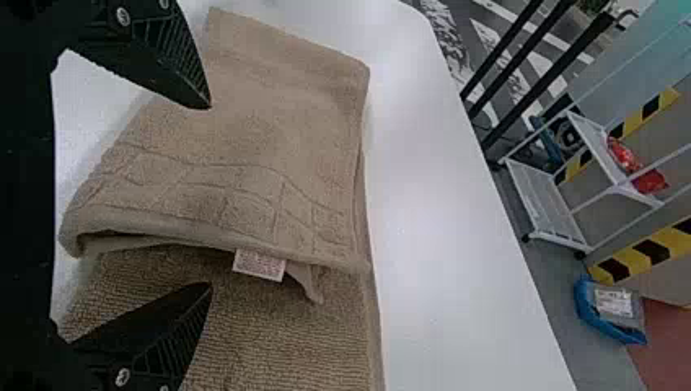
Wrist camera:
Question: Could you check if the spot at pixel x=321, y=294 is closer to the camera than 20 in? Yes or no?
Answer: Yes

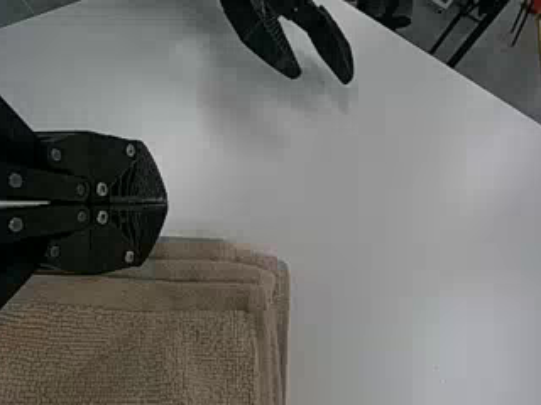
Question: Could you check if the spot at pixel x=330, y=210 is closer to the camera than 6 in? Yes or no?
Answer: No

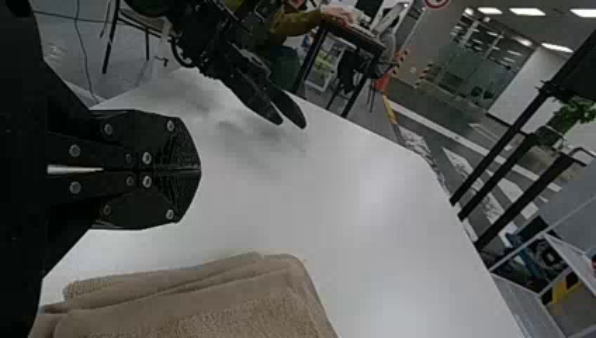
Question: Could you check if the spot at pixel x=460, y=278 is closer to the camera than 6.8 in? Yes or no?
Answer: No

